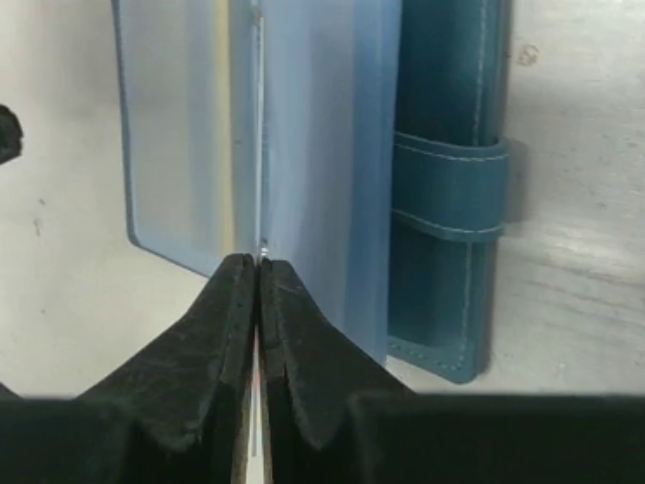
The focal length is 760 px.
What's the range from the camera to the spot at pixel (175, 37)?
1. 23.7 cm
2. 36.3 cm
1
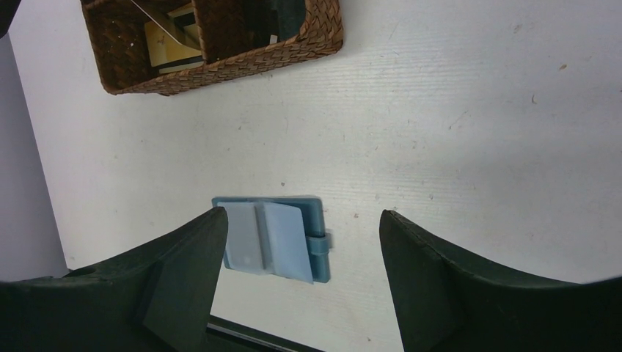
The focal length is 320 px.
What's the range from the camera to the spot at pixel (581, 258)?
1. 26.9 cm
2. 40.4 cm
1
